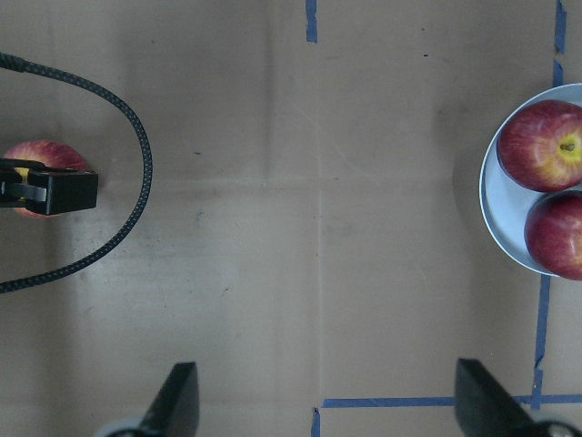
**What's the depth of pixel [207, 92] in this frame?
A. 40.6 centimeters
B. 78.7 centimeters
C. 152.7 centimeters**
A. 40.6 centimeters

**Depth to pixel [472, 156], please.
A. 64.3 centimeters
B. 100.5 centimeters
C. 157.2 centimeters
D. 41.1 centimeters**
D. 41.1 centimeters

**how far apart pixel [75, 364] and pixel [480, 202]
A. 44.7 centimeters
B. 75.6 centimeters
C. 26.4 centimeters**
A. 44.7 centimeters

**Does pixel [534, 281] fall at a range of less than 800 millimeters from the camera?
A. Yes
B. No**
A. Yes

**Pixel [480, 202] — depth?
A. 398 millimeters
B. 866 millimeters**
A. 398 millimeters

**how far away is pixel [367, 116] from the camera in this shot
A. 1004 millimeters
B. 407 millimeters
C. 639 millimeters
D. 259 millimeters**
B. 407 millimeters

